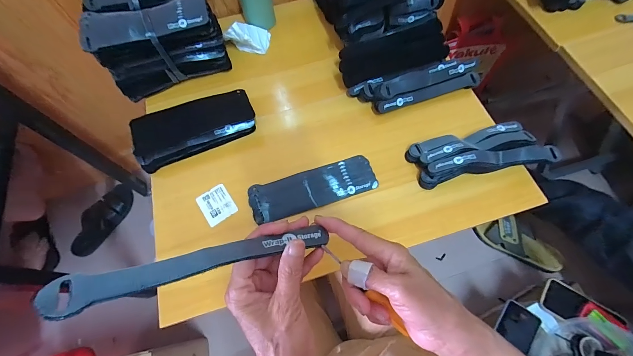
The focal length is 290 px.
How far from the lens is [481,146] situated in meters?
0.454

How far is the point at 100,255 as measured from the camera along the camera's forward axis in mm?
966

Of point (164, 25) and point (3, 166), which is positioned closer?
point (164, 25)

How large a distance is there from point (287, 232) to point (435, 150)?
12.13 inches

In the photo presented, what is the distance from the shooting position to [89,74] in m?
0.696

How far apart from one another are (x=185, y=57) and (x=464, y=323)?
1.867 ft

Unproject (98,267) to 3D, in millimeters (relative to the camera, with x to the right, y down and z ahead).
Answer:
(-729, 299, 959)

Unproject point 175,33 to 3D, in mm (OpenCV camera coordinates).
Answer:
(-237, -243, 481)

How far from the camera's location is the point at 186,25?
0.476 metres

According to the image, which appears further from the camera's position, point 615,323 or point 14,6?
point 615,323

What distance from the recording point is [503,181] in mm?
477

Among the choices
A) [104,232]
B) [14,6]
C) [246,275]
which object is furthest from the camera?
[104,232]

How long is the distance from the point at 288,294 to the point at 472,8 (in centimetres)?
97.1

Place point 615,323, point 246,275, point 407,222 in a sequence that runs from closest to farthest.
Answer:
point 246,275 → point 407,222 → point 615,323

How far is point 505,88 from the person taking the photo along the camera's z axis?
44.72 inches

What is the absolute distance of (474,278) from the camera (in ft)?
2.826

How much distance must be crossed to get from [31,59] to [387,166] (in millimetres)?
794

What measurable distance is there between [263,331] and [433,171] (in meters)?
0.335

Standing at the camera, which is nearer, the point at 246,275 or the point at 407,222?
the point at 246,275

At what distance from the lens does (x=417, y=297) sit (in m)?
0.227

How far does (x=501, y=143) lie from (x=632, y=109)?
565mm

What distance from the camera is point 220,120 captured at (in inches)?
19.58

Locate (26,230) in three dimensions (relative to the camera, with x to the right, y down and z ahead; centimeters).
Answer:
(-93.8, 16.9, 92.5)
